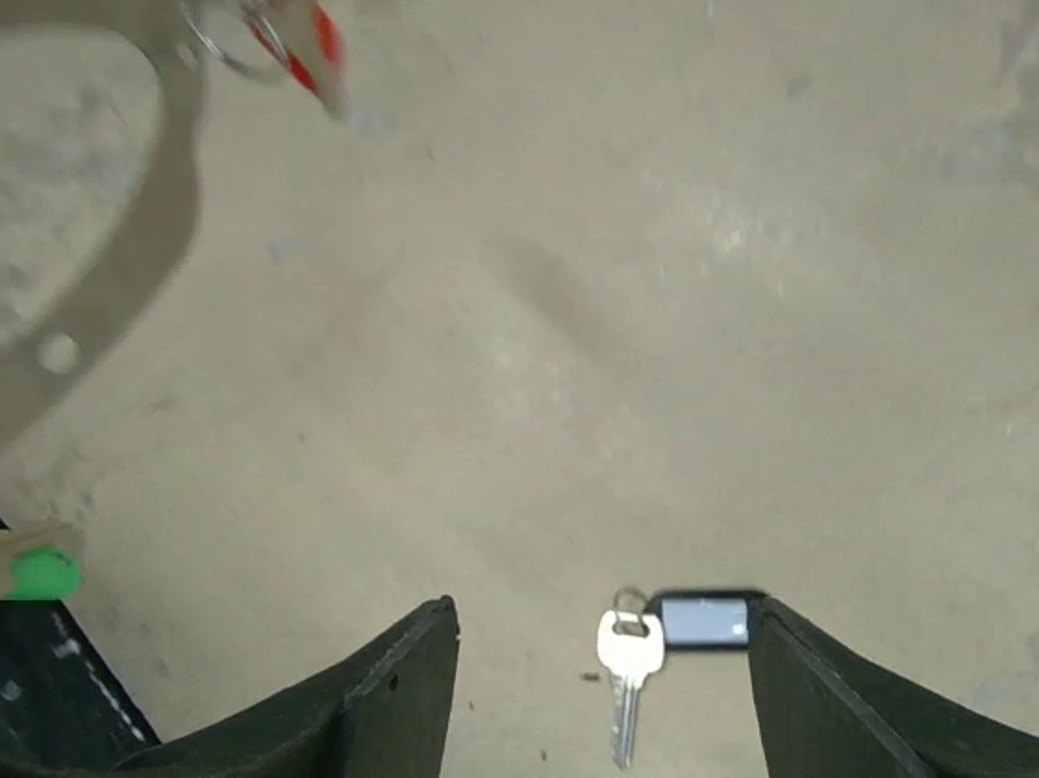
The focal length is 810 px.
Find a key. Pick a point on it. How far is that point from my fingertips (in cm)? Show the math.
Where the fingertips would meet: at (602, 598), depth ~ 14.8 cm
Key: at (628, 630), depth ~ 29.0 cm
Forward = object depth - fingertip depth = 29.0 - 14.8 = 14.2 cm
Right of the fingertips ~ 0.7 cm
Down from the fingertips ~ 3.7 cm
Total distance = sqrt(forward**2 + right**2 + down**2) = sqrt(14.2**2 + 0.7**2 + 3.7**2) = 14.7 cm
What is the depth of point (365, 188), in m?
0.357
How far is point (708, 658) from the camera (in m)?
0.282
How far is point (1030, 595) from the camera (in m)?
0.262
